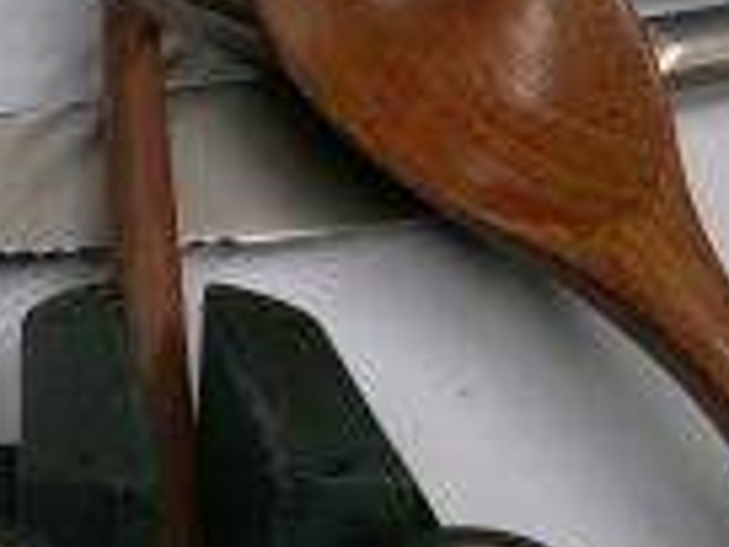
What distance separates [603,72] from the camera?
133 millimetres

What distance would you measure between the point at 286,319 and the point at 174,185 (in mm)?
33

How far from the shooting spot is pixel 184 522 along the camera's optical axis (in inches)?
3.46

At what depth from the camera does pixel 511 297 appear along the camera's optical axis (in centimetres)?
13.6

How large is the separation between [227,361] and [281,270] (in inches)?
1.59

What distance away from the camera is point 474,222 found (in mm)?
122

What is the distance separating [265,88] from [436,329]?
0.108 feet

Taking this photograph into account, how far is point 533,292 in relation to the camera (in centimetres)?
13.7

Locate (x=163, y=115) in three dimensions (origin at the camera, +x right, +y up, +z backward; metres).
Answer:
(-0.022, 0.017, -0.125)

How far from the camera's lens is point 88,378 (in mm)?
83

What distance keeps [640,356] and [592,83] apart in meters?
0.03

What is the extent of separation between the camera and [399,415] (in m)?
0.12

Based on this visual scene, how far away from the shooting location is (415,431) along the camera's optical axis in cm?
12.3

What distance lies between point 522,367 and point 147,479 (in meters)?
0.07

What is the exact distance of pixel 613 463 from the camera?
0.13m

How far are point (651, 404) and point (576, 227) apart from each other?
2.3 cm

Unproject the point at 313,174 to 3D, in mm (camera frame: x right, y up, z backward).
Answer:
(-6, 11, -131)

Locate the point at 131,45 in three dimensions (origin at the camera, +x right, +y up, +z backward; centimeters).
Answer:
(-2.5, 2.5, -12.5)
